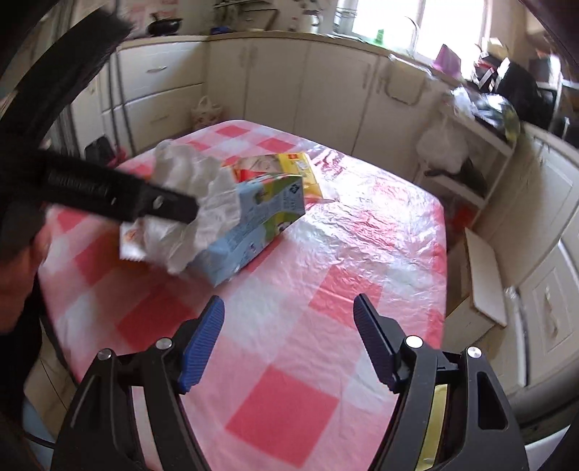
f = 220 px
Prompt: which one closer to camera, the spot at pixel (189, 86) or the spot at pixel (269, 425)?
a. the spot at pixel (269, 425) b. the spot at pixel (189, 86)
Response: a

Prompt: What's the 3D distance the spot at pixel (136, 290) to the spot at pixel (189, 86)?
a. 93 cm b. 152 cm c. 249 cm
Response: b

Prompt: Measure the straight-line distance from the spot at pixel (123, 226) to the spot at pixel (219, 62).
a. 281 cm b. 150 cm
Response: b

Prompt: How far away from the viewer does the spot at pixel (337, 276) sit?
a. 34 cm b. 20 cm
Response: b

Prompt: I need to know which of the spot at pixel (347, 184) and the spot at pixel (136, 290) is farther from the camera.
a. the spot at pixel (136, 290) b. the spot at pixel (347, 184)
Response: b

Prompt: Could you figure out which of the spot at pixel (219, 62) and the spot at pixel (123, 226) is farther away?
a. the spot at pixel (219, 62) b. the spot at pixel (123, 226)
Response: a

